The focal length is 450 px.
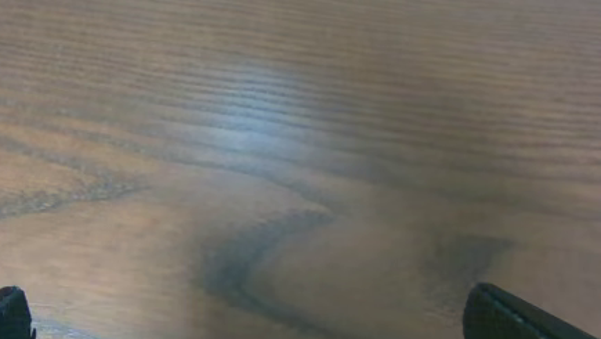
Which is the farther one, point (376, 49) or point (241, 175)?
point (376, 49)

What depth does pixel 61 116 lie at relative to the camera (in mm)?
193

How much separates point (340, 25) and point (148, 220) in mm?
142

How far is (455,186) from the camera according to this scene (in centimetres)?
21.4

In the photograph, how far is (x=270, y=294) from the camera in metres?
0.180

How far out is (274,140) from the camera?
0.207m

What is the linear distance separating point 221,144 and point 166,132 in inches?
1.03

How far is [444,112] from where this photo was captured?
0.229 m

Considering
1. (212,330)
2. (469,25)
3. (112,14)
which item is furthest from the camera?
(469,25)

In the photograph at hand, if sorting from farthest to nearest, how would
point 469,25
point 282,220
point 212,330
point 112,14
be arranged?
point 469,25 → point 112,14 → point 282,220 → point 212,330

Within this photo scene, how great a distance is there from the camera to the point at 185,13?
22.8 cm

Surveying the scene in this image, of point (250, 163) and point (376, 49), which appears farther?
point (376, 49)

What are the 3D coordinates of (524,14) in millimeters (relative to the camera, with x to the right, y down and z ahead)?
(124, -87, 265)

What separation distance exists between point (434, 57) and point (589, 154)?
0.085m

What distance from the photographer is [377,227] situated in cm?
19.9

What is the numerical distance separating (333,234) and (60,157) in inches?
4.89

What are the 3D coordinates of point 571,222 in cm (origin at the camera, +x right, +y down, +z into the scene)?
(11.9, 2.3, 21.7)

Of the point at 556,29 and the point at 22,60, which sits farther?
the point at 556,29

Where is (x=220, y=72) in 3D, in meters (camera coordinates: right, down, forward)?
(-0.040, -0.048, 0.217)

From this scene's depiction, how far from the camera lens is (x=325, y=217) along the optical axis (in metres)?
0.197

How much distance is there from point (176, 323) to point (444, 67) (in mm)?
180

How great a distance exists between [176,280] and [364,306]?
0.076 meters

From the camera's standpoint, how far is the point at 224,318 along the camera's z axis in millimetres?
173
